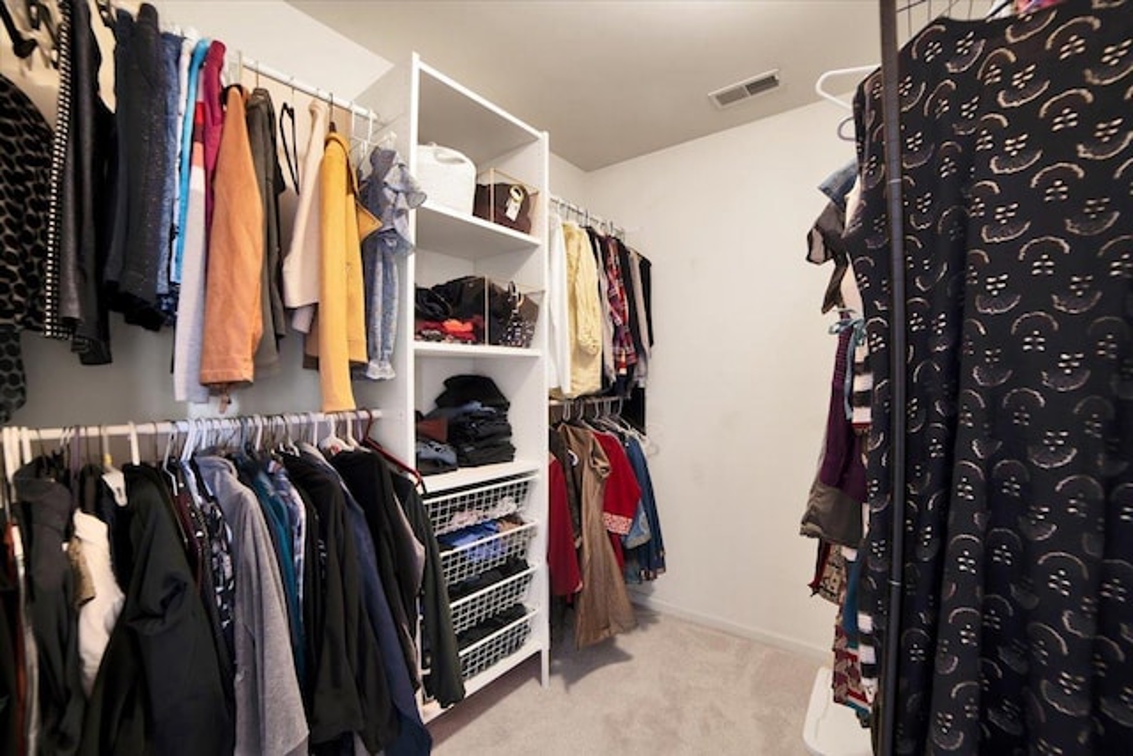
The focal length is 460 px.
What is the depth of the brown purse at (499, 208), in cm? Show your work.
Edge pixels: (473, 205), (533, 205)
Real span ≈ 22.1 cm
Span in pixels = 533 − 473 = 60 px
Depth = focal length × real span ÷ span in pixels = 460 × 22.1 ÷ 60 = 169.4 cm
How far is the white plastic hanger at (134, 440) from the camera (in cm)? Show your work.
Edge pixels: (132, 422), (135, 465)
Real span ≈ 9.4 cm
Span in pixels = √((135 − 132)² + (465 − 422)²) = 43 px
Depth = focal length × real span ÷ span in pixels = 460 × 9.4 ÷ 43 = 100.6 cm
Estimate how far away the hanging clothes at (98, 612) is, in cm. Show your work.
Edge pixels: (80, 510), (88, 693)
Real span ≈ 32.6 cm
Span in pixels = √((88 − 80)² + (693 − 510)²) = 183 px
Depth = focal length × real span ÷ span in pixels = 460 × 32.6 ÷ 183 = 81.9 cm
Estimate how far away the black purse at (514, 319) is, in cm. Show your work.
Edge pixels: (511, 283), (511, 347)
Real span ≈ 24.2 cm
Span in pixels = 347 − 283 = 64 px
Depth = focal length × real span ÷ span in pixels = 460 × 24.2 ÷ 64 = 173.9 cm
